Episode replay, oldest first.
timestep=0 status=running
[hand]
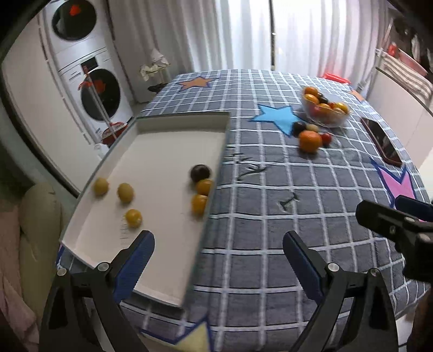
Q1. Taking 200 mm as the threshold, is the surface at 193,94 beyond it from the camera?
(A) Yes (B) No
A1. A

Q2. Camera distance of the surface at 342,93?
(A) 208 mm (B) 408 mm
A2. B

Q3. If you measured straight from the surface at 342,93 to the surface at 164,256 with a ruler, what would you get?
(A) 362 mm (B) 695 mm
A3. B

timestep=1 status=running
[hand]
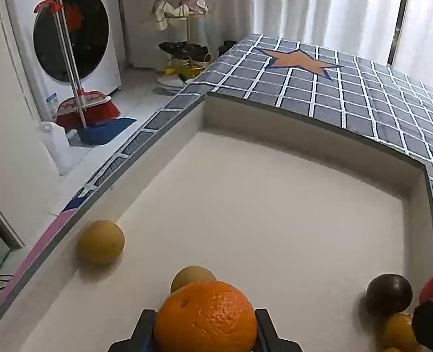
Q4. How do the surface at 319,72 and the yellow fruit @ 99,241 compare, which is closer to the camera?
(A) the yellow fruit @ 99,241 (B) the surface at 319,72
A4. A

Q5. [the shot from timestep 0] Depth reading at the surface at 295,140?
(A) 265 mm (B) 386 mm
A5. A

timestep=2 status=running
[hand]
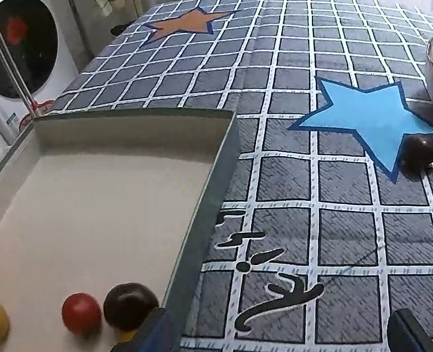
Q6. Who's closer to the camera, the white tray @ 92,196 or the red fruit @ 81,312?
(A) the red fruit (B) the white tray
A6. A

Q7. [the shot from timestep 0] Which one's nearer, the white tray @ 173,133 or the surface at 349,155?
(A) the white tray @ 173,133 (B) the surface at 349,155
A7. B

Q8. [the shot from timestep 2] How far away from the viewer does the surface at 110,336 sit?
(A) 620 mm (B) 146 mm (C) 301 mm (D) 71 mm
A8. B

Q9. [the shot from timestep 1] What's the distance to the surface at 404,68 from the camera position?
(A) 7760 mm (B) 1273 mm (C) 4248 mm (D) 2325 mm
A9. B

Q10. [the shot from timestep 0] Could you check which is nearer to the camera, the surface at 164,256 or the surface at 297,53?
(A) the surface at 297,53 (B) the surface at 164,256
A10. B

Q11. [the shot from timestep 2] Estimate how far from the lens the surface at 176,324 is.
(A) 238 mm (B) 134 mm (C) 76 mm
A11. B

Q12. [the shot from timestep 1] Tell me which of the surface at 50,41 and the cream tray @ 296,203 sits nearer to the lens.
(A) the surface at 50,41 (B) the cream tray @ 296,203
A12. B

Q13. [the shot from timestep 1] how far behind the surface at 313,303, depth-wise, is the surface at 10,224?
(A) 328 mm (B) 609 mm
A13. B

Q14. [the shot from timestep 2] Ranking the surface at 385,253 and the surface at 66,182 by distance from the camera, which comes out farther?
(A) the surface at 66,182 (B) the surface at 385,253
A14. A

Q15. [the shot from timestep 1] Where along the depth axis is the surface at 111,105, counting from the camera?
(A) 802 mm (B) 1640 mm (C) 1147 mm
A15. C

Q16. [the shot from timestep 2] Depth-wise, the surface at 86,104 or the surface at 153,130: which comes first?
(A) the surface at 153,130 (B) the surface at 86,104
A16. A

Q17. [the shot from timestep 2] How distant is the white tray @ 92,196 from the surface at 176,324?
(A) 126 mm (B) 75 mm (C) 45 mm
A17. A

